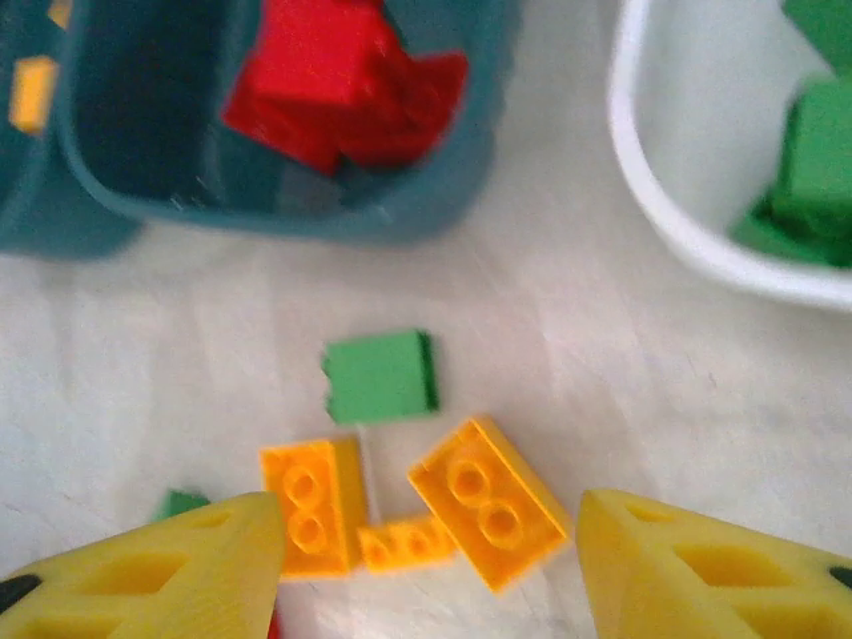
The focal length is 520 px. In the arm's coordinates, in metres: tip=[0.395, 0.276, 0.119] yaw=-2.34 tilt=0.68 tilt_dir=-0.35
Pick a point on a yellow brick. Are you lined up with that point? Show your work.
Yellow brick: pixel (503, 519)
Going straight down, the gripper lands at: (507, 465)
Error right in the picture ~ -0.002 m
Error up in the picture ~ -0.017 m
Picture right, in the arm's axes = (cos(yaw), sin(yaw)) = (cos(-2.34), sin(-2.34)) = (-0.696, -0.718)
Picture up, in the arm's axes = (-sin(yaw), cos(yaw)) = (0.718, -0.696)
Move = error right * picture right + error up * picture up = -0.002 * (-0.696, -0.718) + (-0.017) * (0.718, -0.696) = (-0.011, 0.013) m
Goal = tip + move = (0.395, 0.276) + (-0.011, 0.013) = (0.384, 0.289) m
Length of the move = sqrt((-0.011)**2 + 0.013**2) = 0.017 m
Lined up (within 0.02 m)? 0.017 < 0.02, so yes
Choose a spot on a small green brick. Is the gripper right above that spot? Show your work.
Small green brick: pixel (380, 373)
Going straight down, the gripper lands at: (507, 465)
Error right in the picture ~ -0.046 m
Error up in the picture ~ 0.032 m
Picture right, in the arm's axes = (cos(yaw), sin(yaw)) = (cos(-2.34), sin(-2.34)) = (-0.696, -0.718)
Picture up, in the arm's axes = (-sin(yaw), cos(yaw)) = (0.718, -0.696)
Move = error right * picture right + error up * picture up = -0.046 * (-0.696, -0.718) + 0.032 * (0.718, -0.696) = (0.055, 0.011) m
Goal = tip + move = (0.395, 0.276) + (0.055, 0.011) = (0.450, 0.287) m
Length of the move = sqrt(0.055**2 + 0.011**2) = 0.056 m
Lined up (within 0.02 m)? 0.056 >= 0.02, so no
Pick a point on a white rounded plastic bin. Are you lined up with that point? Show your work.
White rounded plastic bin: pixel (708, 72)
Going straight down, the gripper lands at: (507, 465)
Error right in the picture ~ 0.073 m
Error up in the picture ~ 0.130 m
Picture right, in the arm's axes = (cos(yaw), sin(yaw)) = (cos(-2.34), sin(-2.34)) = (-0.696, -0.718)
Picture up, in the arm's axes = (-sin(yaw), cos(yaw)) = (0.718, -0.696)
Move = error right * picture right + error up * picture up = 0.073 * (-0.696, -0.718) + 0.130 * (0.718, -0.696) = (0.043, -0.143) m
Goal = tip + move = (0.395, 0.276) + (0.043, -0.143) = (0.438, 0.133) m
Length of the move = sqrt(0.043**2 + (-0.143)**2) = 0.149 m
Lined up (within 0.02 m)? 0.149 >= 0.02, so no
